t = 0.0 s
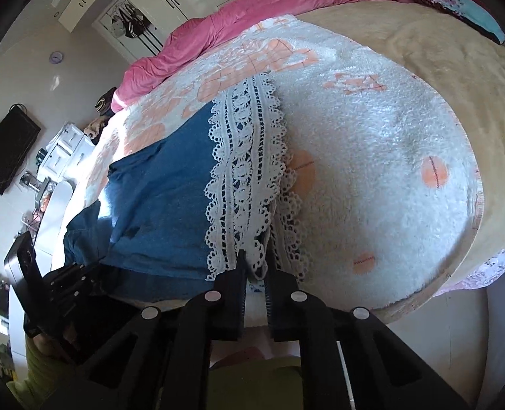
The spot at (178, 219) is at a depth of 18 centimeters.
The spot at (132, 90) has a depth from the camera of 75 centimeters.
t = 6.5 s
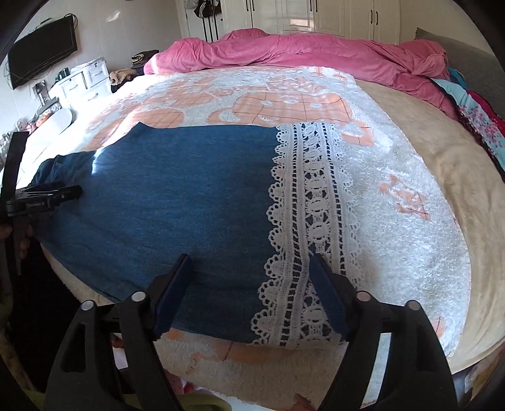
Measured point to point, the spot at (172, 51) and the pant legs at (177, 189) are 91 centimeters apart.
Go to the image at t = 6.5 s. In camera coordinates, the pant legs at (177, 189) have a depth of 16 centimeters.
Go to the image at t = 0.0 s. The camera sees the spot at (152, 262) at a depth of 18 centimeters.
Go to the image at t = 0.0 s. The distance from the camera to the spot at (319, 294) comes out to 12 centimeters.
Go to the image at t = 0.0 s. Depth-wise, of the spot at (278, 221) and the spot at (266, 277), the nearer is the spot at (266, 277).
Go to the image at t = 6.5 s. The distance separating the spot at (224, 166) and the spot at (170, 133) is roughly 12 centimeters.
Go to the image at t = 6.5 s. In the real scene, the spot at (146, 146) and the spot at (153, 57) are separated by 96 centimeters, point to point.
